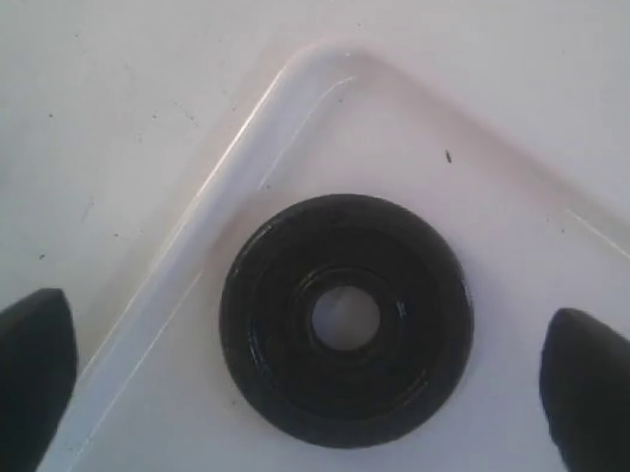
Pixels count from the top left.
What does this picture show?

A black ring-shaped object with a hole in its center lies on a white surface with a raised edge, between two dark gripper fingers.

Can you measure point [105, 409] to the point at [400, 135]? No need to be exact.

About 154 millimeters.

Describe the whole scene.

A round, black, shiny object with a central hole rests on a white surface that has a raised ridge with a rounded corner. Small dark specks and marks are scattered over the white surface. The dark tips of a gripper show at the left and right edges of the view.

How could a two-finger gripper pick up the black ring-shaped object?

Grip its outer rim from opposite sides.

